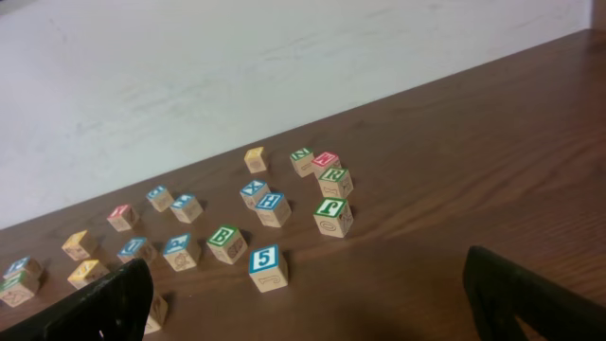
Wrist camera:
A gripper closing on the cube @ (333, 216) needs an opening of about 4.2 cm.
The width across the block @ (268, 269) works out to 3.7 cm.
